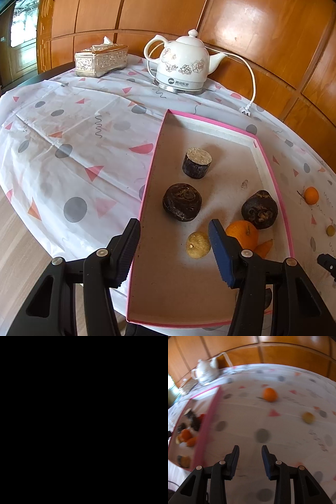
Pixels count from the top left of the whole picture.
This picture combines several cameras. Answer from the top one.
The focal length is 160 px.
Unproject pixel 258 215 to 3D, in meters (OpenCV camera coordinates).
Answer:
(0.105, 0.054, 0.159)

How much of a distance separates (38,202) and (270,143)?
46.9 cm

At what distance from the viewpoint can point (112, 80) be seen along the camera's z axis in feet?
1.29

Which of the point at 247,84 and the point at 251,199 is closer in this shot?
the point at 251,199

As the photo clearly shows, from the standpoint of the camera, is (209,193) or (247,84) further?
(247,84)

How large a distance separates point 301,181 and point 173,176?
330 millimetres

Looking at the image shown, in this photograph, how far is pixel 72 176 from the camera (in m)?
0.17

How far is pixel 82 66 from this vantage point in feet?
1.27

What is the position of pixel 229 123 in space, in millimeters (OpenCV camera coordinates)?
(139, -104, 333)

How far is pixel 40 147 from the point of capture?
0.636 ft

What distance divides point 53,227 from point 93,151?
0.12 m

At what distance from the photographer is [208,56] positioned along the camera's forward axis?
0.35 m

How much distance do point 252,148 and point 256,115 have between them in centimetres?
23.3

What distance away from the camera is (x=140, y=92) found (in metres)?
0.36

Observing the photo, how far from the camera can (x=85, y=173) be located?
7.16 inches

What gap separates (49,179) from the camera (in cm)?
16.5

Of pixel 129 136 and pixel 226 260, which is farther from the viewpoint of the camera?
pixel 129 136
